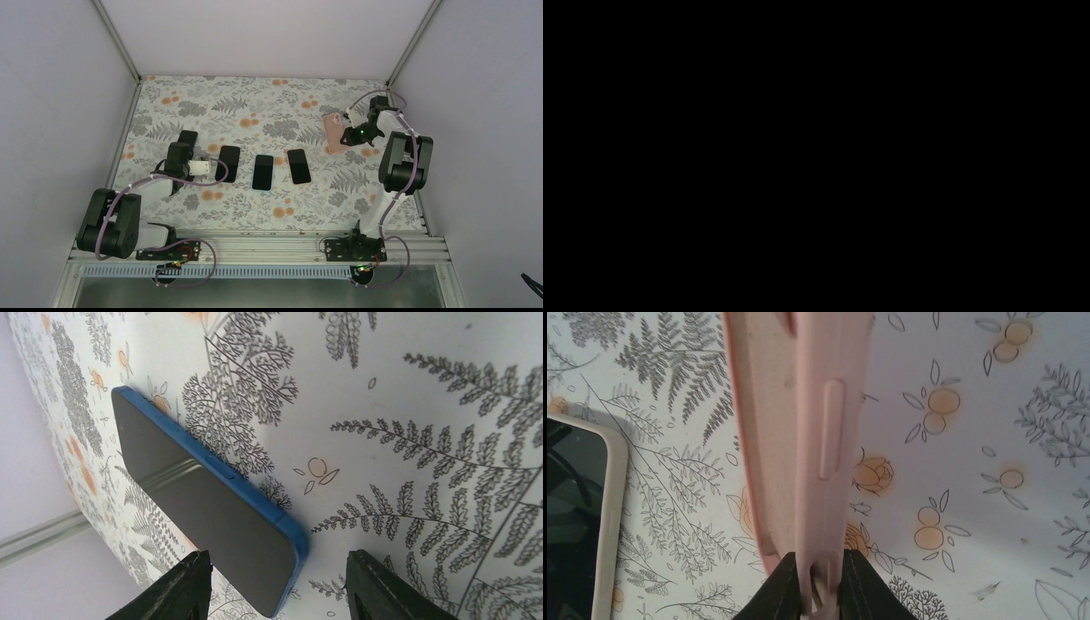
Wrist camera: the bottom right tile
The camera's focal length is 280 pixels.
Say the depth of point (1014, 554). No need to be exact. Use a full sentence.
In this image, the depth of point (1014, 554) is roughly 12 centimetres.
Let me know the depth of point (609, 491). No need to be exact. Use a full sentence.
The distance between the camera and point (609, 491) comes out to 17 centimetres.
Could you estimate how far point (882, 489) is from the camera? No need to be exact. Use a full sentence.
The image puts point (882, 489) at a depth of 13 centimetres.
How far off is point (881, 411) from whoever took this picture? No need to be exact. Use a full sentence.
The range from the camera to point (881, 411) is 13 centimetres.
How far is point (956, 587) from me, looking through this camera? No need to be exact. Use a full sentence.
In camera coordinates, point (956, 587) has a depth of 12 centimetres.
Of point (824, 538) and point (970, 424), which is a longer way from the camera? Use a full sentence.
In terms of distance to the camera, between point (824, 538) and point (970, 424) the larger belongs to point (970, 424).
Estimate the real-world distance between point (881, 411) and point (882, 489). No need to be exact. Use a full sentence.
The estimated distance from point (882, 489) to point (881, 411) is 4 centimetres.
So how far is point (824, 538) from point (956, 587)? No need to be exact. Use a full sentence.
Measured point to point, point (824, 538) and point (956, 587) are 10 centimetres apart.
